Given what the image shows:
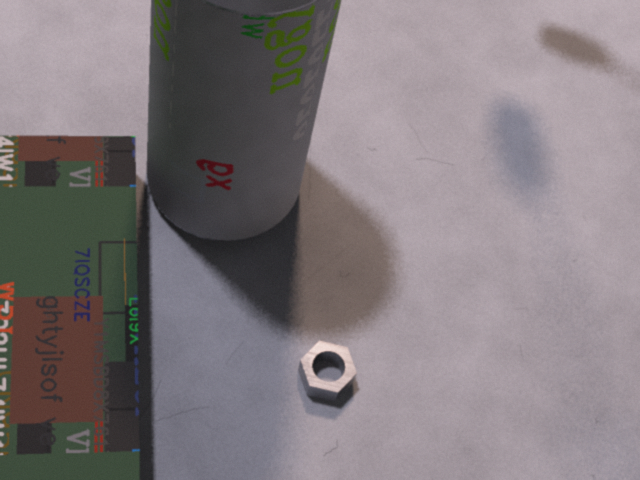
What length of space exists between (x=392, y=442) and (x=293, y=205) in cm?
8.8

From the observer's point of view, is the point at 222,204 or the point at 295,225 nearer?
the point at 222,204

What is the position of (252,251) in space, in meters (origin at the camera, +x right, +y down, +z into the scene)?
(-0.023, 0.004, 0.472)

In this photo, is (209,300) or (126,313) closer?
(126,313)

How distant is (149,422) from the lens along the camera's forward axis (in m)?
0.440

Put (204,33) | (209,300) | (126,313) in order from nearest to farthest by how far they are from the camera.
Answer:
(204,33) < (126,313) < (209,300)

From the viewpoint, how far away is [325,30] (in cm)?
38.2

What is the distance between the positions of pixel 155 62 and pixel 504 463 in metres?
0.168

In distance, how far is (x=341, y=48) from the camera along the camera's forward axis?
516 millimetres

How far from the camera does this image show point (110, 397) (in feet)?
1.364

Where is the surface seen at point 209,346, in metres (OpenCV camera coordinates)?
(-0.036, 0.035, 0.454)

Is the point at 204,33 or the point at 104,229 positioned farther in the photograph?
the point at 104,229

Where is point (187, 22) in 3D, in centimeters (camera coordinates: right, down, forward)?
(-3.5, -5.8, 37.0)

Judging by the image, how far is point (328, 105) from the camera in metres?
0.504

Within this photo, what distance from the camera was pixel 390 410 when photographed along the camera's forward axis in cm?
45.2

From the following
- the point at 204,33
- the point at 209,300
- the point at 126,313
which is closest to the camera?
the point at 204,33

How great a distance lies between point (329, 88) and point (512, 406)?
0.440 ft

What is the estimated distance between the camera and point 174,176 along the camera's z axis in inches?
17.42

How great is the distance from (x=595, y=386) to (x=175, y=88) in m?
0.174

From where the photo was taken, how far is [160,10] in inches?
14.96

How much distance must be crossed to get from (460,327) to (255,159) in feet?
0.318

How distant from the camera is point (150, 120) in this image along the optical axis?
437 mm

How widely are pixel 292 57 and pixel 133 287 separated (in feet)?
0.319
